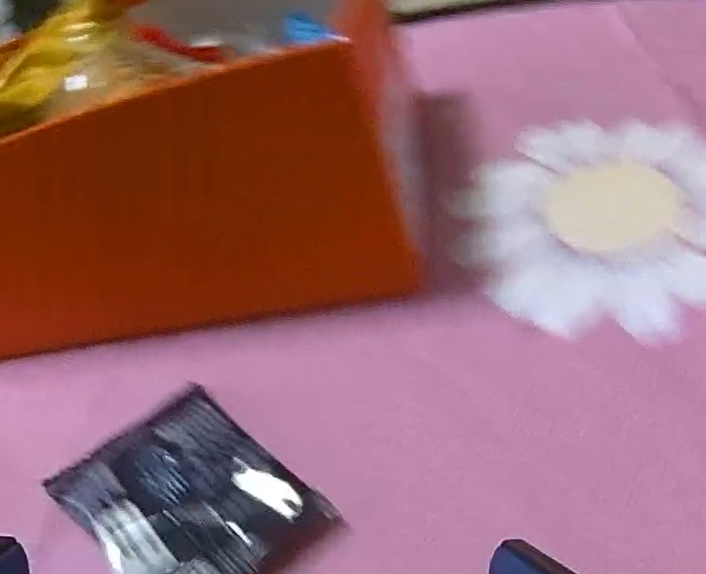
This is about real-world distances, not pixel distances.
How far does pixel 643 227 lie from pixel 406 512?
0.478ft

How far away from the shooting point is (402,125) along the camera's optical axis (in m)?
0.278

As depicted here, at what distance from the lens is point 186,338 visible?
276mm

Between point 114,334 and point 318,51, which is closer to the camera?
point 318,51

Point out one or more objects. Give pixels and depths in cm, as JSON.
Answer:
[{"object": "orange box", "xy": [135, 209], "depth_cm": 23.7}, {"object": "pink tablecloth", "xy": [441, 448], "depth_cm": 20.7}, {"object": "dark packet", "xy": [193, 515], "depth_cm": 19.2}]

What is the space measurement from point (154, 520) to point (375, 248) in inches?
4.57

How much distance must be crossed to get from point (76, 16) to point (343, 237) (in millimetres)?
161

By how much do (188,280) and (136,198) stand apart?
40 millimetres

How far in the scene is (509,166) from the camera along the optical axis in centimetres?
31.0

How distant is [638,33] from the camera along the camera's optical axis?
0.387 m

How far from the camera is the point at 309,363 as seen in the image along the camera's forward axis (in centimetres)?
24.9

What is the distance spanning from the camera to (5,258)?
254 millimetres

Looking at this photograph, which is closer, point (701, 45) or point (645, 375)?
point (645, 375)

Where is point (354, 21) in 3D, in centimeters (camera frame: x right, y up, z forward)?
(0.2, 8.4, 21.4)

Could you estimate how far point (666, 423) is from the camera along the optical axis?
19.2 centimetres

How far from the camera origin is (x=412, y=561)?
0.593ft

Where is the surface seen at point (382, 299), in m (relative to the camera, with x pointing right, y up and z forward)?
(0.011, -0.004, 0.264)

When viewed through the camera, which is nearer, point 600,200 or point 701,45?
point 600,200
